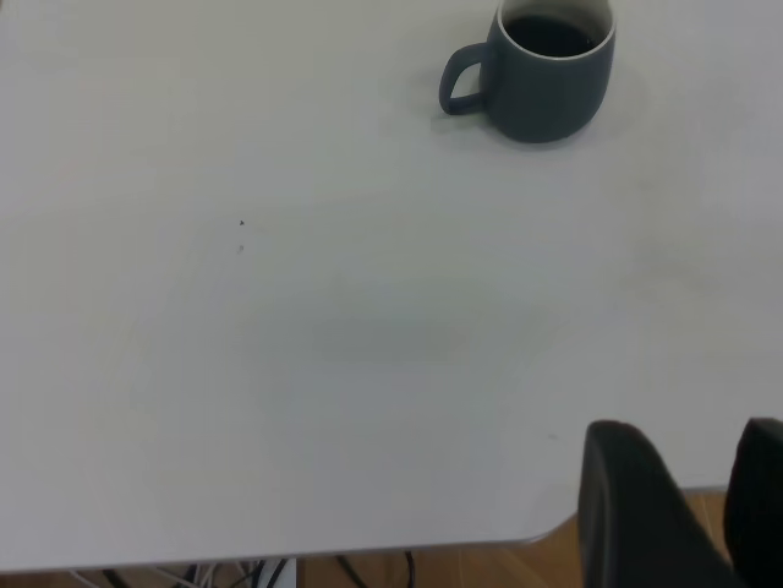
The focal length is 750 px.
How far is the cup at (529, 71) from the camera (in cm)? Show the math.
True span ≈ 11.7 cm
Endpoints: (443, 71), (609, 71)
Apparent span = 609 - 443 = 166 px
Depth = focal length * true span / apparent span = 750 * 11.7 / 166 = 52.9 cm
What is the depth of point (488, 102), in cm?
56.2
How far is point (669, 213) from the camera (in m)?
0.54
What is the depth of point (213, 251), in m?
0.54
